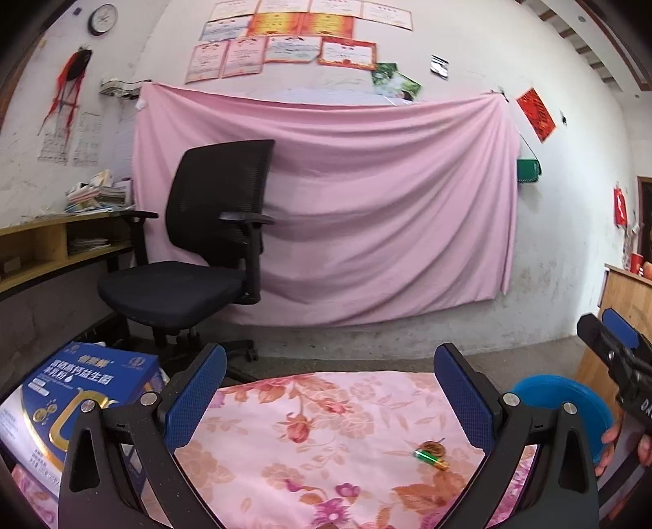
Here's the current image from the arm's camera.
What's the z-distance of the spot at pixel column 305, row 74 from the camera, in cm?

I'd estimate 85.6 cm.

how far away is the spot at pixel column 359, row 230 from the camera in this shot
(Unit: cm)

The depth is 99.0 cm.

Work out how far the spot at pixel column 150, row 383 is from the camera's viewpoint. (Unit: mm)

The depth is 172 mm.

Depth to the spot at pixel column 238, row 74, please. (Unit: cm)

It's 83.3 cm away.

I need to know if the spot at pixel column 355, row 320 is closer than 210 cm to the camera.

yes

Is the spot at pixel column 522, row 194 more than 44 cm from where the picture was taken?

yes

